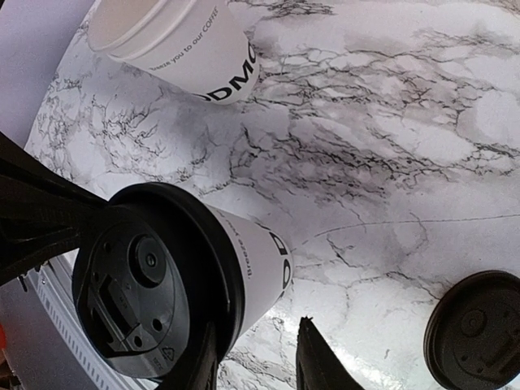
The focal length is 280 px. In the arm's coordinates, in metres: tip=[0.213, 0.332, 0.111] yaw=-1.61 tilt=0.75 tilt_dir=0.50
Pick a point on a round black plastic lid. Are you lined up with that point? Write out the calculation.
Round black plastic lid: pixel (472, 340)
Spot straight below the gripper: (317, 288)
Gap right in the picture ≈ 0.108 m
Gap up in the picture ≈ -0.036 m
Picture right, in the arm's axes = (cos(yaw), sin(yaw)) = (cos(-1.61), sin(-1.61)) = (-0.039, -0.999)
Picture up, in the arm's axes = (-sin(yaw), cos(yaw)) = (0.999, -0.039)
Move = gap right · picture right + gap up · picture up = 0.108 · (-0.039, -0.999) + (-0.036) · (0.999, -0.039) = (-0.040, -0.106) m
Goal = tip + move = (0.213, 0.332) + (-0.040, -0.106) = (0.173, 0.226) m
Distance to move = √((-0.040)² + (-0.106)²) = 0.113 m
Lined up (within 0.02 m)? 0.113 ≥ 0.02, so no
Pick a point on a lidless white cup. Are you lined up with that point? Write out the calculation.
Lidless white cup: pixel (188, 42)
Spot straight below the gripper: (317, 288)
Gap right in the picture ≈ -0.048 m
Gap up in the picture ≈ 0.150 m
Picture right, in the arm's axes = (cos(yaw), sin(yaw)) = (cos(-1.61), sin(-1.61)) = (-0.039, -0.999)
Picture up, in the arm's axes = (-sin(yaw), cos(yaw)) = (0.999, -0.039)
Move = gap right · picture right + gap up · picture up = -0.048 · (-0.039, -0.999) + 0.150 · (0.999, -0.039) = (0.152, 0.042) m
Goal = tip + move = (0.213, 0.332) + (0.152, 0.042) = (0.365, 0.374) m
Distance to move = √(0.152² + 0.042²) = 0.158 m
Lined up (within 0.02 m)? 0.158 ≥ 0.02, so no
